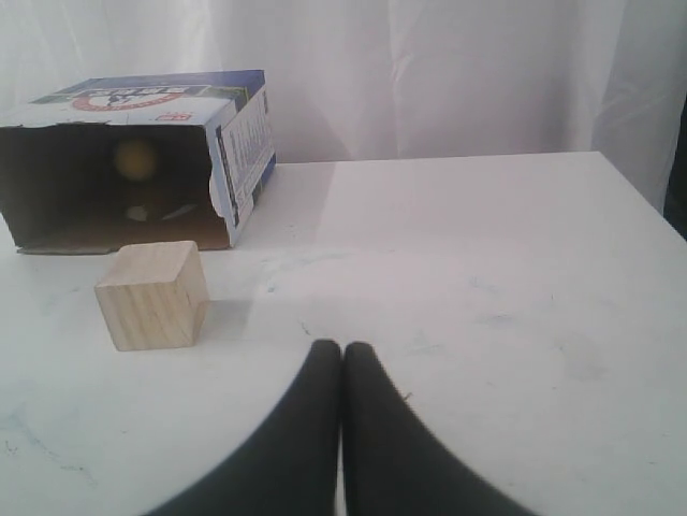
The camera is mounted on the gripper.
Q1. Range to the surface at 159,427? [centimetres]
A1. 34.1cm

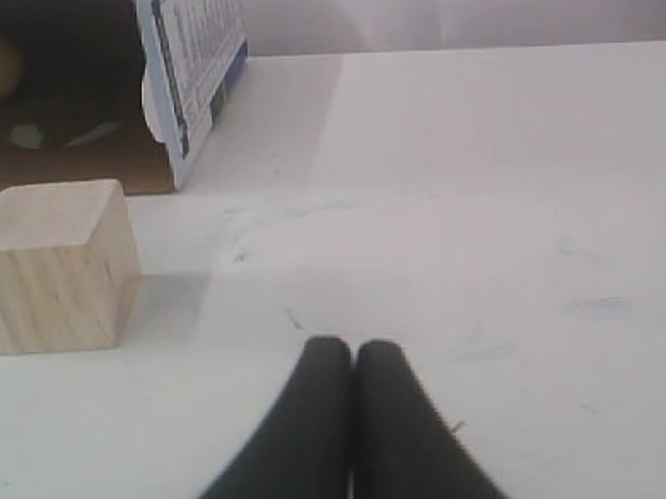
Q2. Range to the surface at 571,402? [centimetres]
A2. 34.6cm

